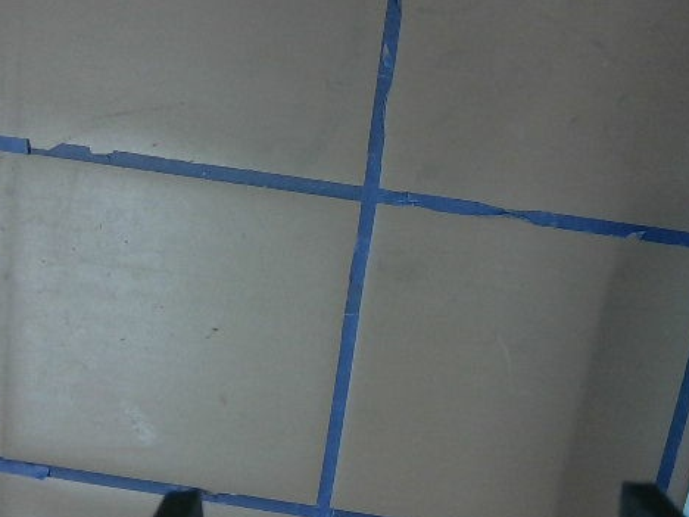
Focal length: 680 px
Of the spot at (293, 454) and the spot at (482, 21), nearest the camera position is the spot at (482, 21).
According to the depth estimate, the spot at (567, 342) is 46.9 cm from the camera.
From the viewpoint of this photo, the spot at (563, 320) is 46.6 cm away.
